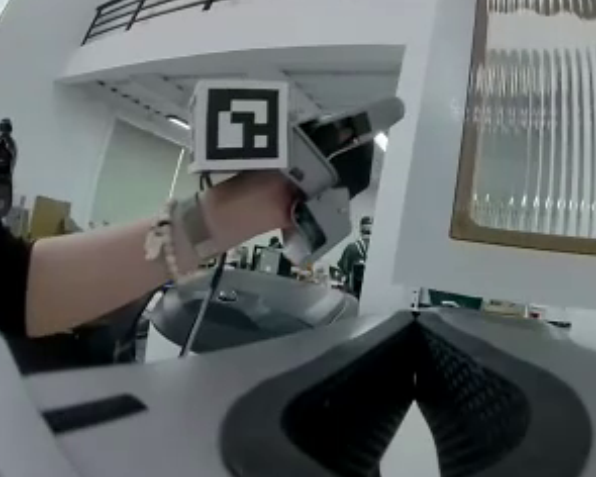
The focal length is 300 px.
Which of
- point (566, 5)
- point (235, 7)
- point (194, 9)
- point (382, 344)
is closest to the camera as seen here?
point (382, 344)

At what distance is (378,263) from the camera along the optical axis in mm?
1362

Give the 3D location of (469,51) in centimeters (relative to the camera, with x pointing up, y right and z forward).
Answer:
(18.5, 16.0, 22.9)

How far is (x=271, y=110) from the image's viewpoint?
21.5 cm

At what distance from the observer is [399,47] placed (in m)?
1.44

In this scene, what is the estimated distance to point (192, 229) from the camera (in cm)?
25.5

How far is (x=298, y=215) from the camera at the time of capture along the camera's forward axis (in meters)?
0.27

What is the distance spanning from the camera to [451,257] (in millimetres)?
240

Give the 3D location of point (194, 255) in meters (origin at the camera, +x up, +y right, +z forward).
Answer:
(-0.015, -0.082, 0.259)

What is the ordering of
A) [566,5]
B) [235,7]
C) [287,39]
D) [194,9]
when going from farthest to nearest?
[194,9]
[235,7]
[287,39]
[566,5]

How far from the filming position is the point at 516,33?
0.20 m

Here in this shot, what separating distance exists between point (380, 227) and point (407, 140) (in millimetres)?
434

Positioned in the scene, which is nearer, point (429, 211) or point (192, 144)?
point (192, 144)

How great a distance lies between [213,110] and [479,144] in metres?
0.22

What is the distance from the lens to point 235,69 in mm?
2572

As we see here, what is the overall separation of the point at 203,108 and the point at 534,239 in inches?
10.94

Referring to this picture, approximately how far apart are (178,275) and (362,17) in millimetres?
1903

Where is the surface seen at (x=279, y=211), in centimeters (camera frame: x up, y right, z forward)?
(2.3, -1.6, 27.3)

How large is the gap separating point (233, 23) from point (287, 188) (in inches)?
100.15

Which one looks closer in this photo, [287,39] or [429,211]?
[429,211]

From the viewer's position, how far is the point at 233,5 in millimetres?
2400

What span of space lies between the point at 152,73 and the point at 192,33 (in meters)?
1.24

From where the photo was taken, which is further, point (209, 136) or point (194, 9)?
point (194, 9)
